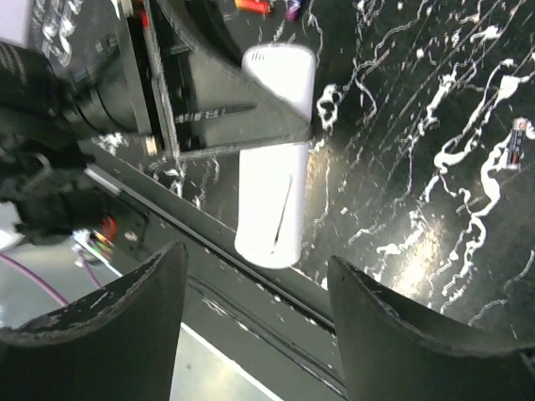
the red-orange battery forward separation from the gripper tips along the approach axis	347 mm
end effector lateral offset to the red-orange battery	Right 10 mm
